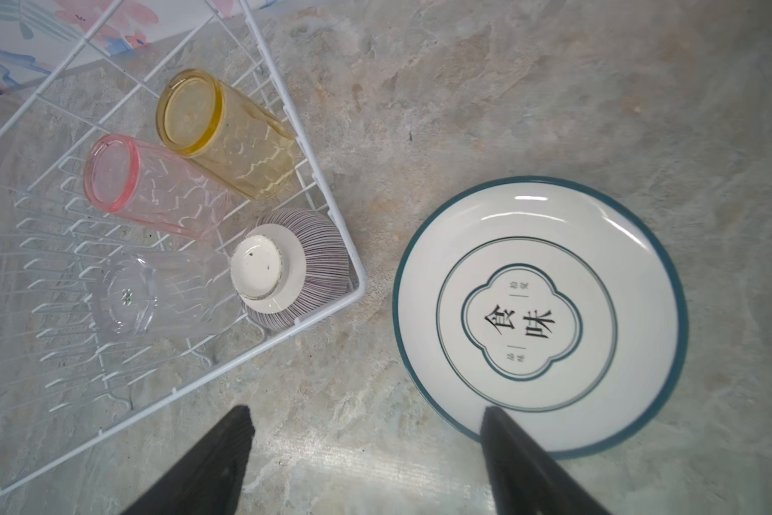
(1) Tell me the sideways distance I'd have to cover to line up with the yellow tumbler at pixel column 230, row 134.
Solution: left 10.2 centimetres
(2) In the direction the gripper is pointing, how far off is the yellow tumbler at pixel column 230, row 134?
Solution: 17.9 centimetres
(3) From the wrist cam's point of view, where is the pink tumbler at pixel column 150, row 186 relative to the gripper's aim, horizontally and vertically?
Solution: left 18.0 centimetres, up 2.7 centimetres
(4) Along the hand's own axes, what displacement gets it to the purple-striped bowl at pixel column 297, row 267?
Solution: left 5.2 centimetres, down 2.2 centimetres, forward 14.0 centimetres
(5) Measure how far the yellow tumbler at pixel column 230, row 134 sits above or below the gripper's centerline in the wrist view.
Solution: up 6.7 centimetres
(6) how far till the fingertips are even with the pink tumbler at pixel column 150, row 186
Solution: 18.5 centimetres
